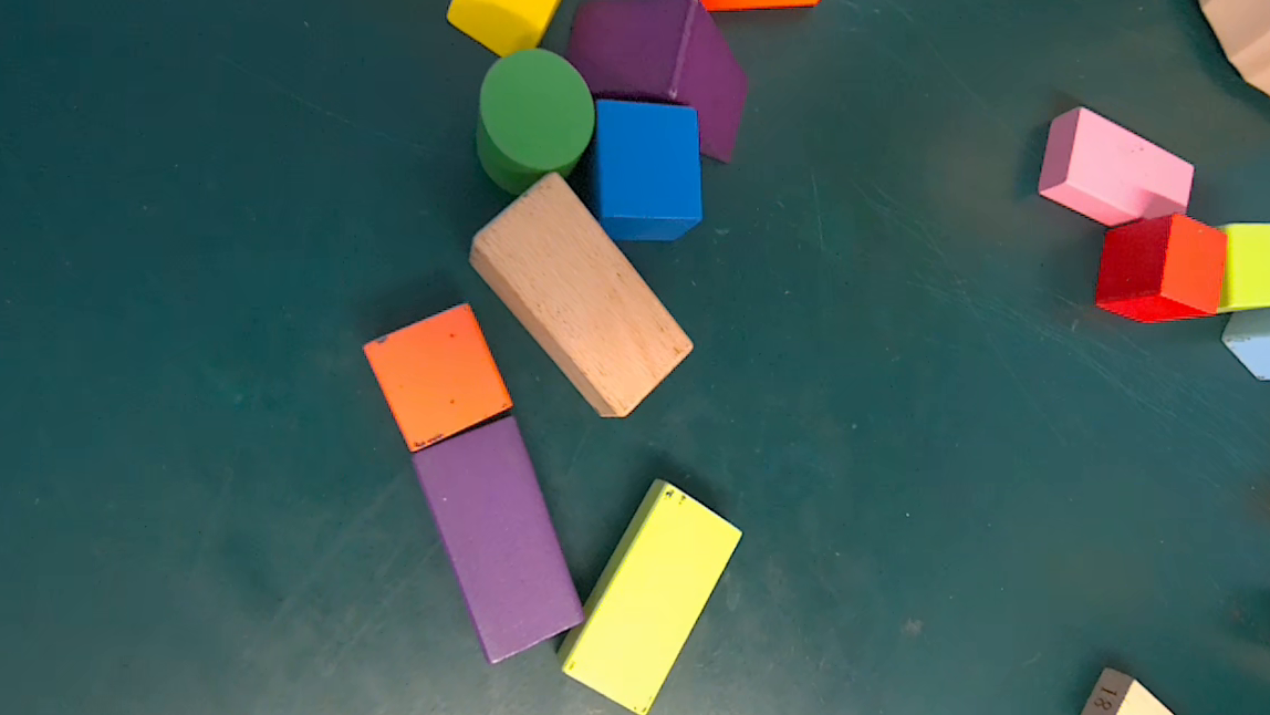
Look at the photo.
Prompt: To tow the purple brick located at <475, 467> over to the red-orange block located at <1161, 269>, which way should the robot drag it, right or left?
Response: right

Prompt: Suppose the purple brick located at <475, 467> and the red-orange block located at <1161, 269> swapped spots. In the image, which side of the red-orange block located at <1161, 269> would the purple brick located at <475, 467> then be on: right or left?
Response: right

